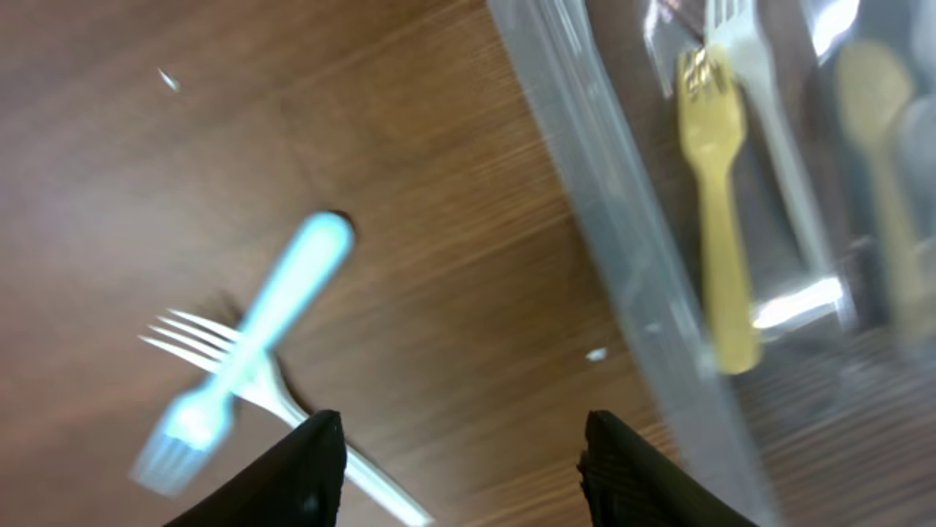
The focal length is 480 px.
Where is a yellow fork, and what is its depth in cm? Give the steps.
Position in the image: (712, 129)
Edge pixels: (707, 50), (729, 371)
Apparent size = sqrt((729 - 707)^2 + (371 - 50)^2) = 322 px
True size: about 16.4 cm
Distance from the camera = focal length * true size / apparent size = 480 * 16.4 / 322 = 24.4 cm
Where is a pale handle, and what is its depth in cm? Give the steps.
Position in the image: (726, 273)
Edge pixels: (704, 276), (747, 269)
Apparent size = sqrt((747 - 704)^2 + (276 - 269)^2) = 44 px
True size: about 2.3 cm
Distance from the camera = focal length * true size / apparent size = 480 * 2.3 / 44 = 25.1 cm
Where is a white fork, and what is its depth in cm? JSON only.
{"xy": [212, 338], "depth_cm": 23.0}
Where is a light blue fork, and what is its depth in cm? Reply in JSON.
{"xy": [193, 426], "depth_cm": 23.8}
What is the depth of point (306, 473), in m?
0.074
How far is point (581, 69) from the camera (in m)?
0.219
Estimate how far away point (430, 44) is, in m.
0.213
